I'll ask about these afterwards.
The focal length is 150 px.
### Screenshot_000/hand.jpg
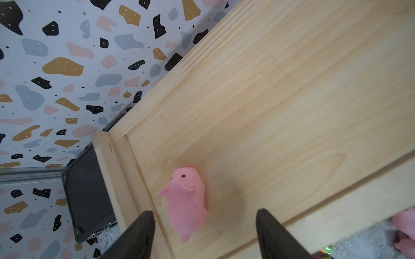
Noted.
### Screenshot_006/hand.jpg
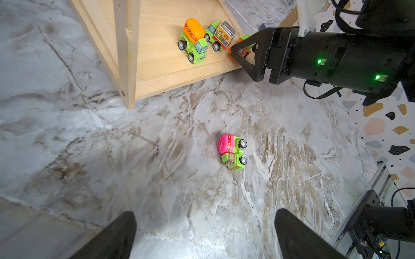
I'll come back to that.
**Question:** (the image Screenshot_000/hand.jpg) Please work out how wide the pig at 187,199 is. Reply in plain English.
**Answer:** Best guess: 3.2 cm.

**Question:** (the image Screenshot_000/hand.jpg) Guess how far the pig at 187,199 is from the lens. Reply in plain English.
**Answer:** Looks like 11.1 cm.

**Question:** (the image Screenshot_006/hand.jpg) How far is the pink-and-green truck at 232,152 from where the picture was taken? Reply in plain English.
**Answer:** 21.1 cm, roughly.

